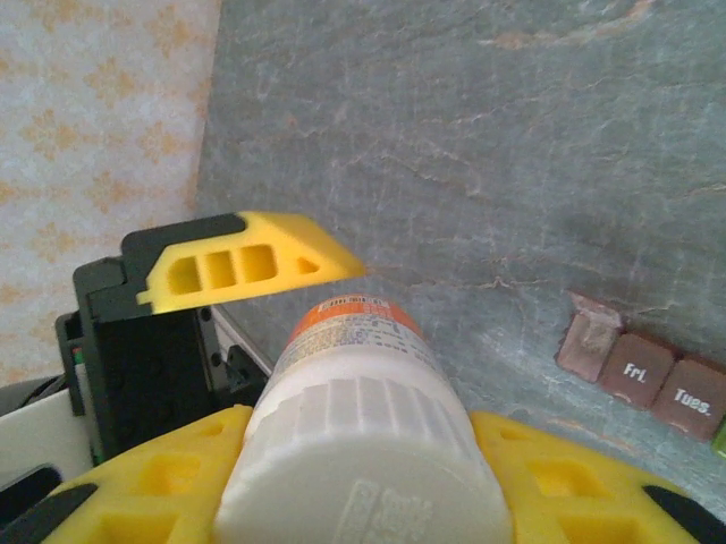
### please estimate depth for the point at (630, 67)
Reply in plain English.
About 9.8in from the camera.

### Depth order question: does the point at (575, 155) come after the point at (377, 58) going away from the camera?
no

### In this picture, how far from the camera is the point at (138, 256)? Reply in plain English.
The camera is 5.3in from the point at (138, 256).

